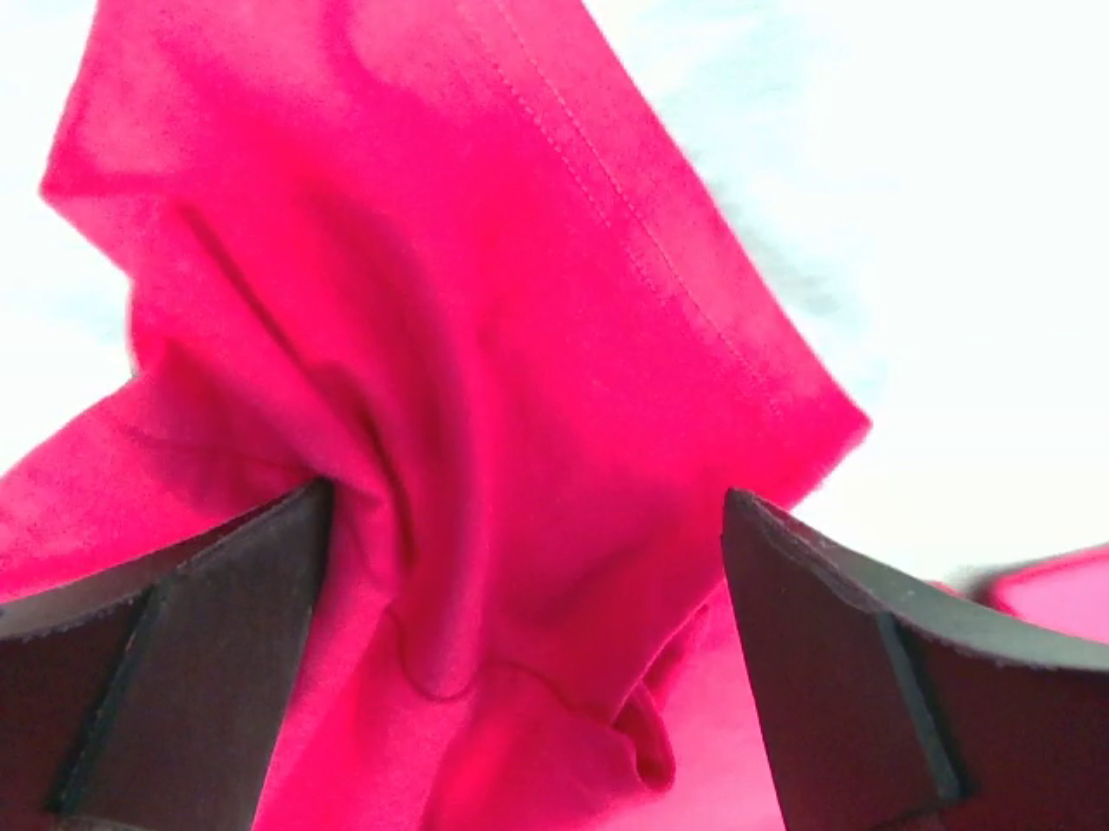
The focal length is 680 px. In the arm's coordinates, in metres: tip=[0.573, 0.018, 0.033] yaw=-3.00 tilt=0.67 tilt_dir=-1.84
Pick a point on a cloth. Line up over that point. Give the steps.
Cloth: at (441, 281)
Where the gripper would land: (521, 494)
Gap right in the picture ≈ -0.016 m
Gap up in the picture ≈ 0.048 m
Picture right, in the arm's axes = (cos(yaw), sin(yaw)) = (cos(-3.00), sin(-3.00)) = (-0.990, -0.141)
Picture up, in the arm's axes = (-sin(yaw), cos(yaw)) = (0.141, -0.990)
Move = gap right × picture right + gap up × picture up = -0.016 × (-0.990, -0.141) + 0.048 × (0.141, -0.990) = (0.023, -0.045) m
Goal = tip + move = (0.573, 0.018) + (0.023, -0.045) = (0.596, -0.027) m
Distance to move = √(0.023² + (-0.045)²) = 0.051 m
Already lined up (within 0.02 m)? 0.051 ≥ 0.02, so no
